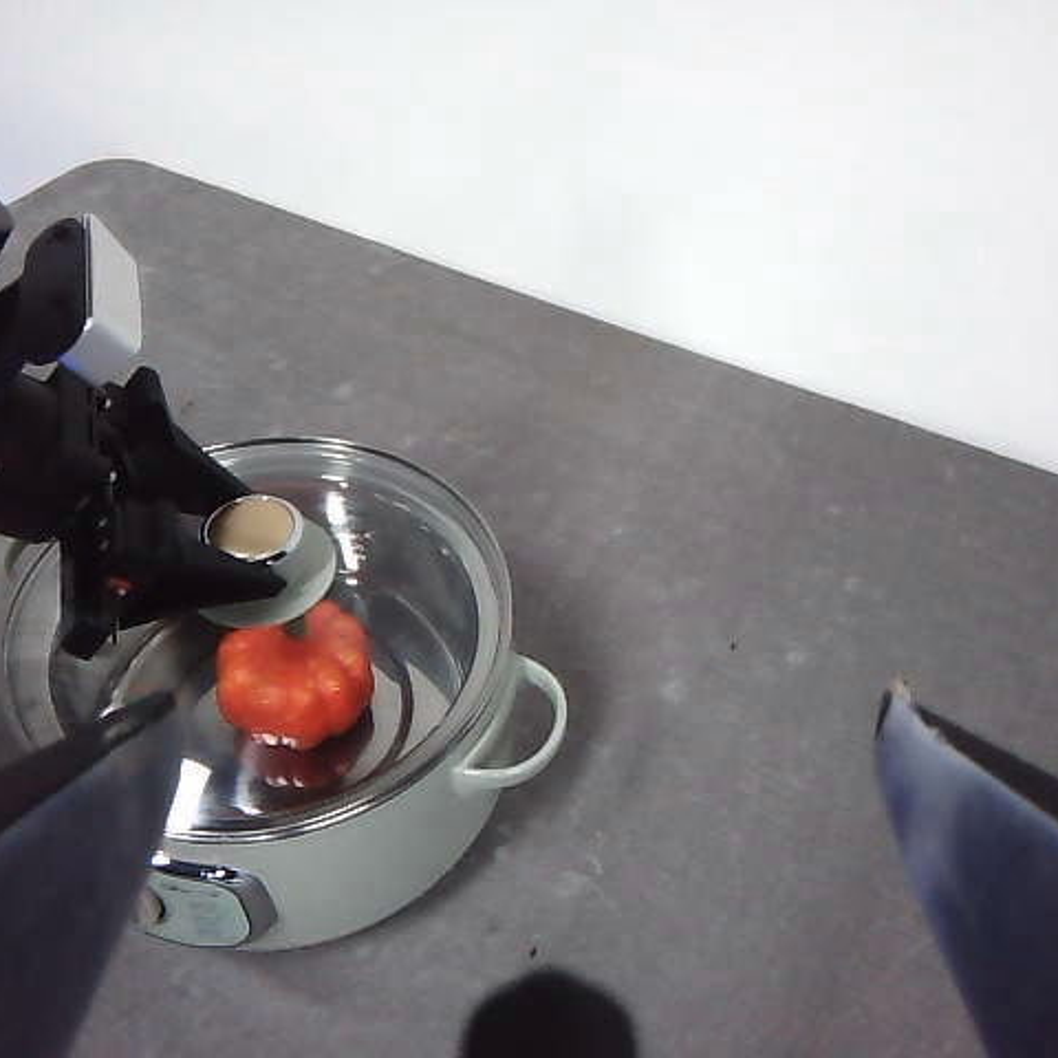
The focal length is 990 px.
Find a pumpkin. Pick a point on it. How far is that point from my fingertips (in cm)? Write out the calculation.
Where the fingertips would meet: pixel (532, 717), depth ≈ 13.4 cm
Pumpkin: pixel (298, 677), depth ≈ 49.3 cm
Ahead = object depth - fingertip depth = 49.3 - 13.4 = 35.9 cm
Right of the fingertips ≈ -11.6 cm
Down from the fingertips ≈ 5.0 cm
Total distance = √(ahead² + right² + down²) = √(35.9² + (-11.6)² + 5.0²) = 38.1 cm
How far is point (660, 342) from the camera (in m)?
0.880
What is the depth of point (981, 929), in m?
0.107
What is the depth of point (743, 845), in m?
0.562
